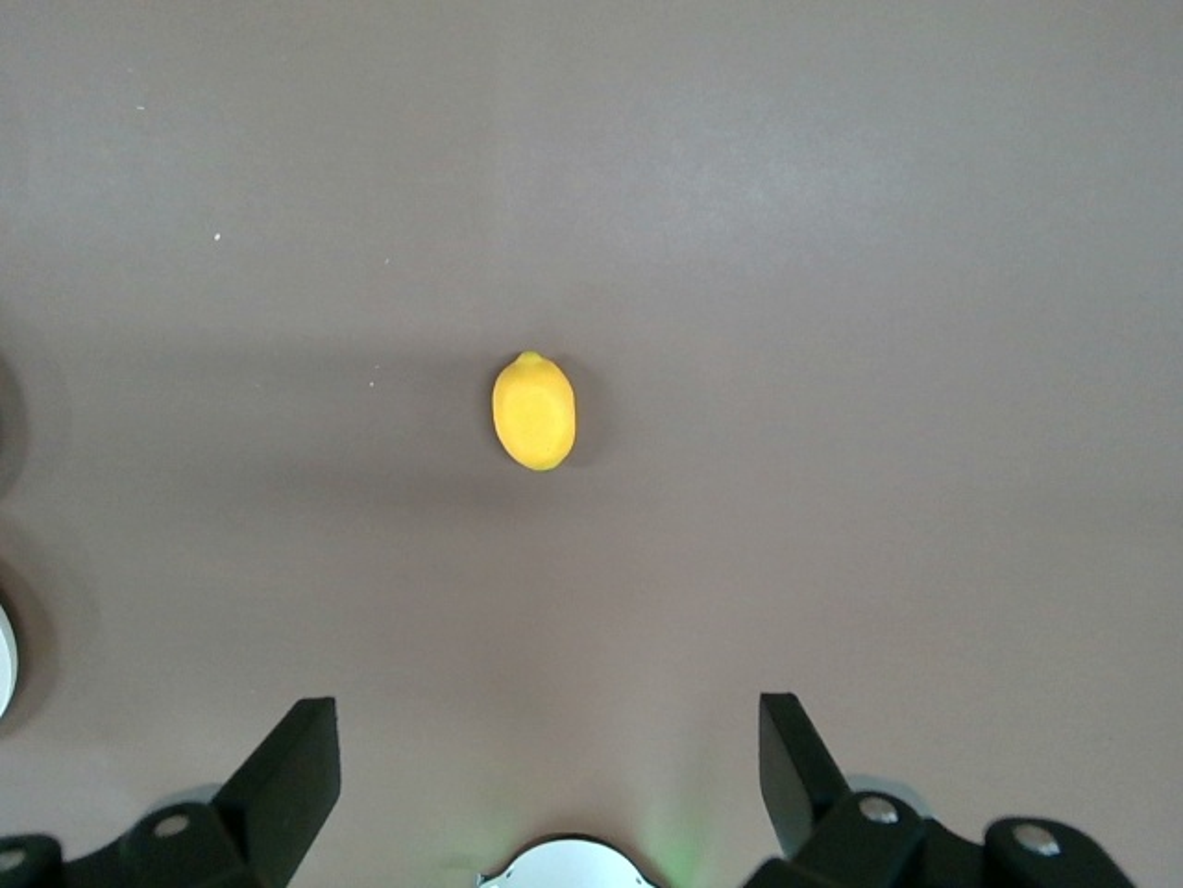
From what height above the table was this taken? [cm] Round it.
The camera is at 56 cm.
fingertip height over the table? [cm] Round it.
The drop is 42 cm.
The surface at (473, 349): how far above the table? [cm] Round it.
It's 0 cm up.
